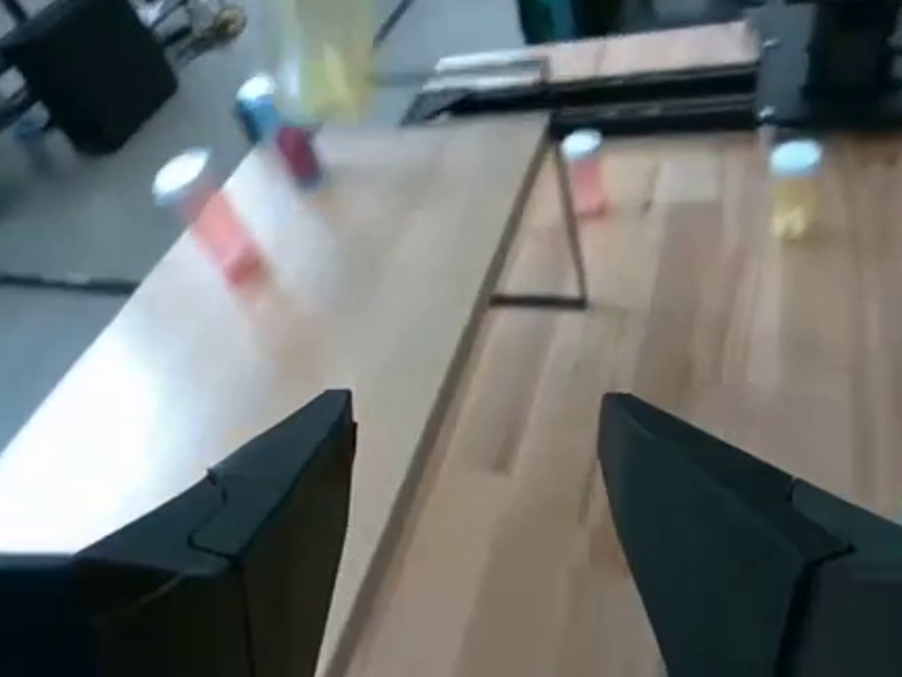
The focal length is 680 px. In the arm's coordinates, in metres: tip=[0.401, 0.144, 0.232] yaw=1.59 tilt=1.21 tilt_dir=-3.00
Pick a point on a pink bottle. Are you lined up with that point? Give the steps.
Pink bottle: pixel (188, 186)
Spot straight below the gripper: below the image
Offset right in the image ~ -0.135 m
Offset up in the image ~ 0.194 m
Image right, in the arm's axes = (cos(yaw), sin(yaw)) = (cos(1.59), sin(1.59)) = (-0.019, 1.000)
Image up, in the arm's axes = (-sin(yaw), cos(yaw)) = (-1.000, -0.019)
Move = offset right * image right + offset up * image up = -0.135 * (-0.019, 1.000) + 0.194 * (-1.000, -0.019) = (-0.191, -0.139) m
New position = tip + move = (0.401, 0.144) + (-0.191, -0.139) = (0.210, 0.005) m
Length of the move = sqrt((-0.191)**2 + (-0.139)**2) = 0.236 m
Lined up (within 0.02 m)? 0.236 >= 0.02, so no
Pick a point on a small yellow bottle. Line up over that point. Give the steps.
Small yellow bottle: pixel (794, 157)
Spot straight below the gripper: below the image
Offset right in the image ~ 0.167 m
Offset up in the image ~ 0.297 m
Image right, in the arm's axes = (cos(yaw), sin(yaw)) = (cos(1.59), sin(1.59)) = (-0.019, 1.000)
Image up, in the arm's axes = (-sin(yaw), cos(yaw)) = (-1.000, -0.019)
Move = offset right * image right + offset up * image up = 0.167 * (-0.019, 1.000) + 0.297 * (-1.000, -0.019) = (-0.300, 0.161) m
New position = tip + move = (0.401, 0.144) + (-0.300, 0.161) = (0.101, 0.305) m
Length of the move = sqrt((-0.300)**2 + 0.161**2) = 0.340 m
Lined up already (within 0.02 m)? 0.340 >= 0.02, so no
